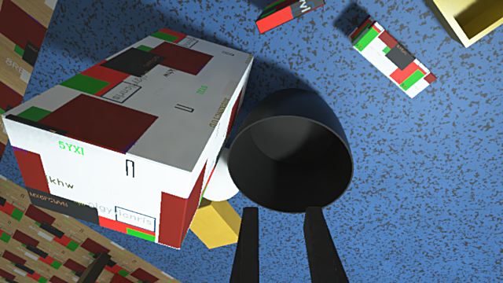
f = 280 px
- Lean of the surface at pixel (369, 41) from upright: 90°
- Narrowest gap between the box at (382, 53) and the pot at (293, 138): 5.4 cm
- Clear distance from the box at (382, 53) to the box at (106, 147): 9.3 cm
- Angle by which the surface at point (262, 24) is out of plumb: 89°
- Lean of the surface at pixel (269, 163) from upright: 12°
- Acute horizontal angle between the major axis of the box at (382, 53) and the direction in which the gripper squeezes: 37°
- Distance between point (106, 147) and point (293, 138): 22.8 cm
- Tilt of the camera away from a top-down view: 36°
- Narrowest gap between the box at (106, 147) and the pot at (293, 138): 0.5 cm
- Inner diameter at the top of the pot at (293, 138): 11.5 cm
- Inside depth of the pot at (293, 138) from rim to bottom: 7.3 cm
